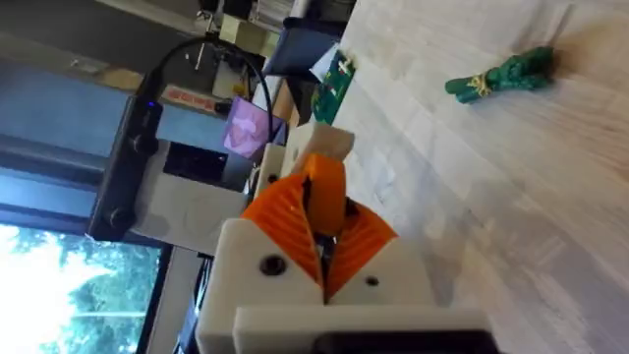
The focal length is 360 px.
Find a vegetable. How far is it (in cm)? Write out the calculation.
Location: (501, 73)
Edge pixels: (454, 95), (552, 63)
Apparent span = √((552 - 454)² + (95 - 63)²) = 103 px
True span ≈ 8.9 cm
Distance = focal length × true span / apparent span = 360 × 8.9 / 103 = 31.1 cm
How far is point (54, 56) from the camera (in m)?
2.738
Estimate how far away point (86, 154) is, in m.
2.897
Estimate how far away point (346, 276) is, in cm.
14.6
